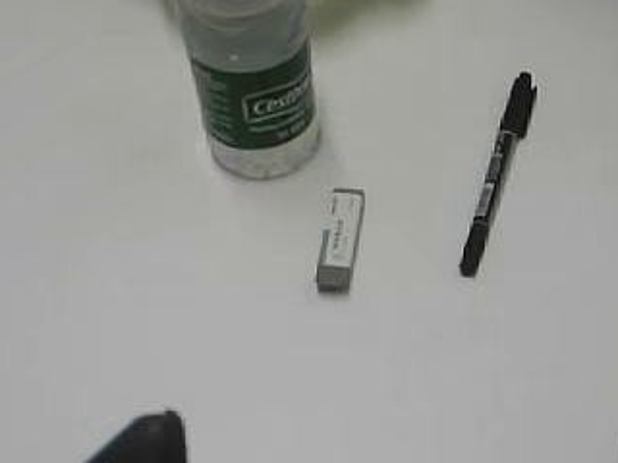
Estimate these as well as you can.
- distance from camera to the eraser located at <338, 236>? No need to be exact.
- Approx. 45 cm.
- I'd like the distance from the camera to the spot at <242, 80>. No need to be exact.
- Approx. 44 cm.
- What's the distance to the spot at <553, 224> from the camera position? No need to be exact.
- Approx. 47 cm.
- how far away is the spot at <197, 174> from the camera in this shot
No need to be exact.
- Approx. 50 cm.
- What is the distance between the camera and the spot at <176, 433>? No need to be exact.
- Approx. 12 cm.
